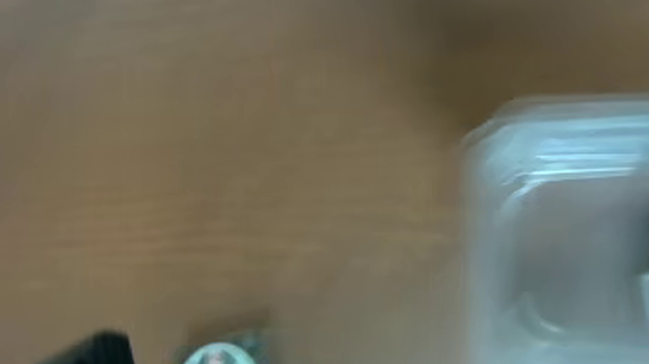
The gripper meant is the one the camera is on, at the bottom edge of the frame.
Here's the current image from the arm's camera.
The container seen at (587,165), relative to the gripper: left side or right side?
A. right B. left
A.
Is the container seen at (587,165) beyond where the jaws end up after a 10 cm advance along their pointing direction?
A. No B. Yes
B.
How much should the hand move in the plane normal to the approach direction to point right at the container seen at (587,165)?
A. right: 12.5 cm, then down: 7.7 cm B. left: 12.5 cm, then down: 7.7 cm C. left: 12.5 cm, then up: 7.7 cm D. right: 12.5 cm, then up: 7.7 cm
A.
